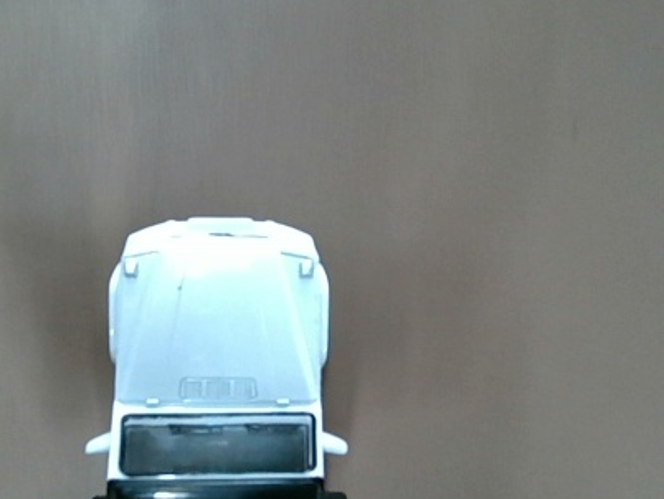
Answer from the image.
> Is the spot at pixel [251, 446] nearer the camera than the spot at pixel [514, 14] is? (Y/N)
Y
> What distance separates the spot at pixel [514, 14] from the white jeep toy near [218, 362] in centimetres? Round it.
It's about 12 cm.
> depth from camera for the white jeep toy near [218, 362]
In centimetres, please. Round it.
I'd say 13 cm.
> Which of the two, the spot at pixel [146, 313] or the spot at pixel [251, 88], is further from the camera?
I'd go with the spot at pixel [251, 88].
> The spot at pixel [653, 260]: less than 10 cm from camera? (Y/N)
N
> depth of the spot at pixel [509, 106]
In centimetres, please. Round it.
Its depth is about 18 cm.
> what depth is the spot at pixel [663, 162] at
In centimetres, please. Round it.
Roughly 19 cm from the viewpoint.
